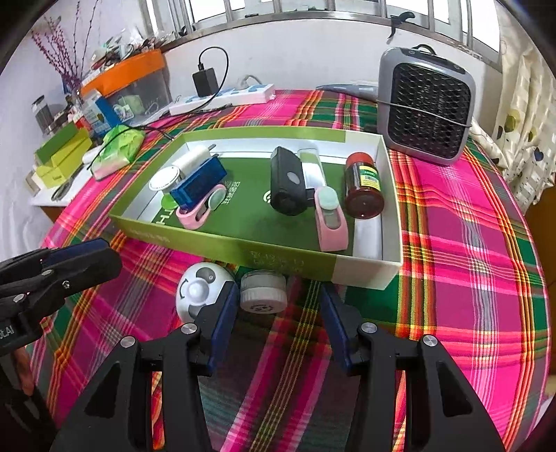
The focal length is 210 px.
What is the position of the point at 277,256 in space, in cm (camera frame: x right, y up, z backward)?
(0.0, -1.3, -12.2)

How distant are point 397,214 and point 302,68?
547 millimetres

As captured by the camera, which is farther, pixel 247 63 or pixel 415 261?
pixel 247 63

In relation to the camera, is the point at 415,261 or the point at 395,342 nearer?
the point at 395,342

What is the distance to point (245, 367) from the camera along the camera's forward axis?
10.7 centimetres

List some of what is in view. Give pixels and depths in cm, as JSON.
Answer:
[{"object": "green box", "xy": [222, 248], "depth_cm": 13.2}, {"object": "white ball-shaped gadget", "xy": [202, 289], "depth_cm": 11.9}, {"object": "small white-capped jar", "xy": [263, 292], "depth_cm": 11.0}, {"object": "red-capped bottle", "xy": [362, 184], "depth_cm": 14.0}]

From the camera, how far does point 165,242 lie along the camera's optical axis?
0.156 m

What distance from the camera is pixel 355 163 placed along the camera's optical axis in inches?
6.24

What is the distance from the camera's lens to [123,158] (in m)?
0.279

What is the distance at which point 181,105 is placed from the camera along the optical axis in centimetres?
40.0

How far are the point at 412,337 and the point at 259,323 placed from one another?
0.322 ft

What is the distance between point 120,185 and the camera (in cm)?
25.8

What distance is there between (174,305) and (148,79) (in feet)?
2.181

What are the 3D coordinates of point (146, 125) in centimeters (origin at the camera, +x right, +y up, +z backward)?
(-34.0, 28.2, -43.1)

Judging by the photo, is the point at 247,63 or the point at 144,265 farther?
the point at 247,63

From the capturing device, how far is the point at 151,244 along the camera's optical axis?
0.174 metres

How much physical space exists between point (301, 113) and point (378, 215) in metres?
0.241

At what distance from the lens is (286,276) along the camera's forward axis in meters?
0.141
